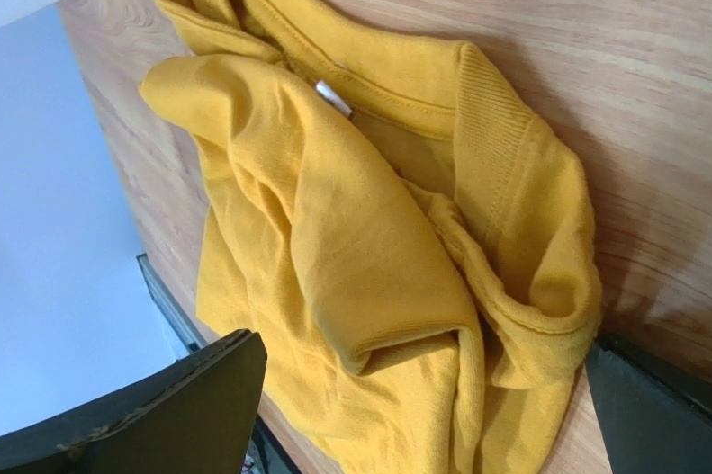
Q: Do we move right or left to line up with the small white tag?
A: left
Q: Please report the distance between the fingertips and the yellow cloth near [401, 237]. Answer in m.
A: 0.029
Q: Forward gap along the gripper's pointing direction between gripper tips and the small white tag? Answer in m.
A: 0.087
